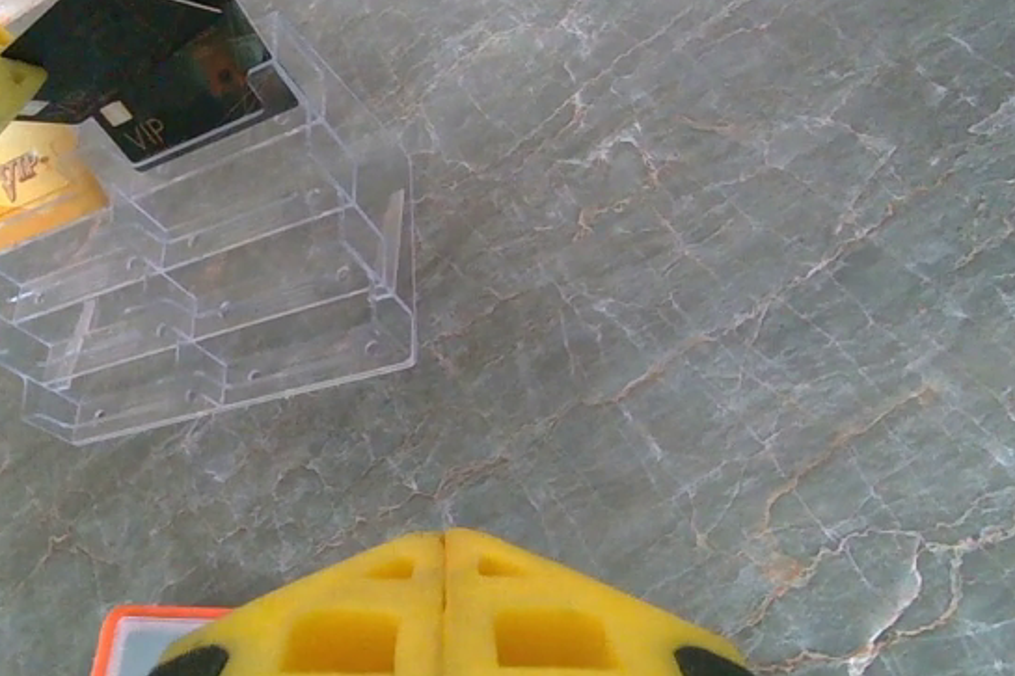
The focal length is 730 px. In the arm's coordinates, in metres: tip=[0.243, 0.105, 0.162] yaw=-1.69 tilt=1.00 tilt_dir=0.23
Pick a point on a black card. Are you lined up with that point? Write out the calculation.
Black card: at (103, 34)
Going straight down, the gripper lands at: (694, 615)
Gap right in the picture ≈ -0.138 m
Gap up in the picture ≈ 0.175 m
Picture right, in the arm's axes = (cos(yaw), sin(yaw)) = (cos(-1.69), sin(-1.69)) = (-0.119, -0.993)
Picture up, in the arm's axes = (-sin(yaw), cos(yaw)) = (0.993, -0.119)
Move = gap right × picture right + gap up × picture up = -0.138 × (-0.119, -0.993) + 0.175 × (0.993, -0.119) = (0.190, 0.116) m
Target = tip + move = (0.243, 0.105) + (0.190, 0.116) = (0.433, 0.221) m
Length of the move = √(0.190² + 0.116²) = 0.223 m
Lined up (within 0.02 m)? 0.223 ≥ 0.02, so no
